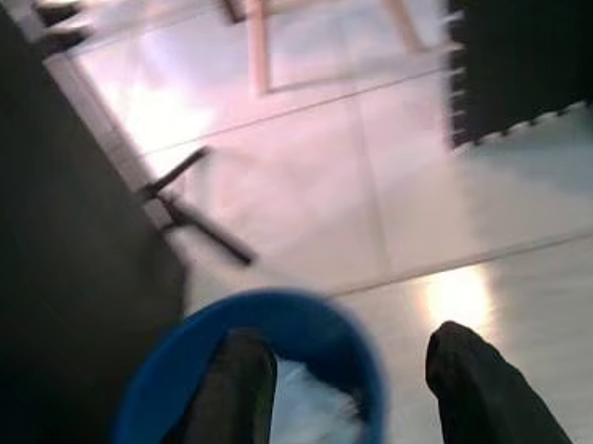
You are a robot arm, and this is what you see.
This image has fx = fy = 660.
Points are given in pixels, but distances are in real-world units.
Query: Can you measure pixel (456, 98) to pixel (202, 330)?
Result: I'd say 60.0 cm.
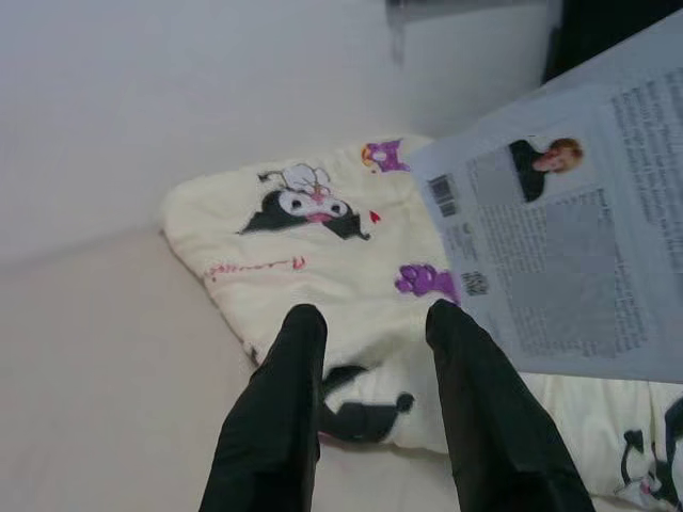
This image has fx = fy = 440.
Query: Can you measure pixel (63, 420) to pixel (203, 293)?
Result: I'd say 22.7 cm.
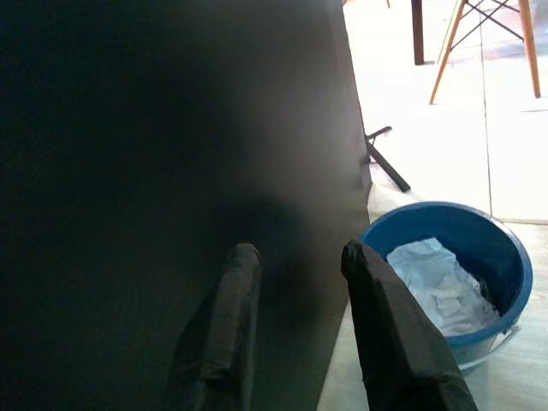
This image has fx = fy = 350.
Query: Can you measure pixel (482, 96) to pixel (478, 287)?
Result: I'd say 88.8 cm.
